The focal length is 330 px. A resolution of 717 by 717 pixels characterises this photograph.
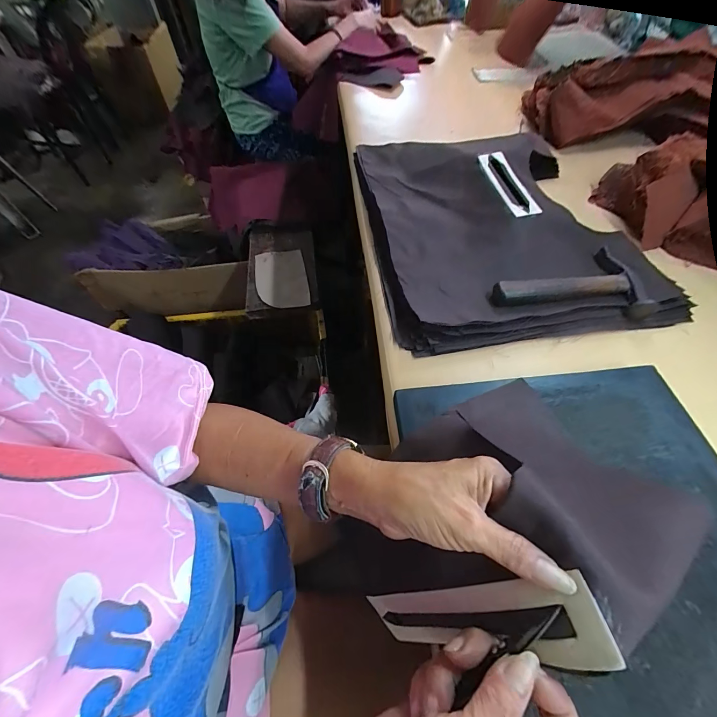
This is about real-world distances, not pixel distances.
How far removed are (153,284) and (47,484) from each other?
3.823 feet

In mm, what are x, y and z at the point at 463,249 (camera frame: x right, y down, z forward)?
(156, -163, 488)

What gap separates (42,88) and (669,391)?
296.0 centimetres

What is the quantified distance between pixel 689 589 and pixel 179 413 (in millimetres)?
422

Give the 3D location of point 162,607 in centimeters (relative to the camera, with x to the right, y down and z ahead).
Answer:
(-9.8, 12.5, 16.3)

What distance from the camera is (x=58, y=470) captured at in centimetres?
14.2

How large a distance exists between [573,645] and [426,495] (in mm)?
98

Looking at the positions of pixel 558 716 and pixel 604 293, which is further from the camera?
pixel 604 293

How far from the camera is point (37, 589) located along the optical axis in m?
0.121

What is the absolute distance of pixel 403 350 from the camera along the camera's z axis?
1.348 feet

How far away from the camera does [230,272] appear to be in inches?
41.09

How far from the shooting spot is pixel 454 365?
1.309ft

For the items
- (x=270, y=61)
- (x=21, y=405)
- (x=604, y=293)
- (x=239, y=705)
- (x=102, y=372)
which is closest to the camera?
(x=21, y=405)

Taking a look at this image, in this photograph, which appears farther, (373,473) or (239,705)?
(239,705)

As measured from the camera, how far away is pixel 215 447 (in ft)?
0.827

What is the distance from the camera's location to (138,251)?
4.300ft

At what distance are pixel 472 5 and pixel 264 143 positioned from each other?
0.825m

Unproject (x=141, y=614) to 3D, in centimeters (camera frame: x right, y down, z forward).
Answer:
(-10.4, 12.2, 15.5)

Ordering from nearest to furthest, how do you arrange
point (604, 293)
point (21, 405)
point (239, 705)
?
point (21, 405)
point (239, 705)
point (604, 293)

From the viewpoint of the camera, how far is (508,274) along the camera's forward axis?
0.472m

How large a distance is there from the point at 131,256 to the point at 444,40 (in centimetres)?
145.0

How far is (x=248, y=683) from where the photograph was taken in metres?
0.307
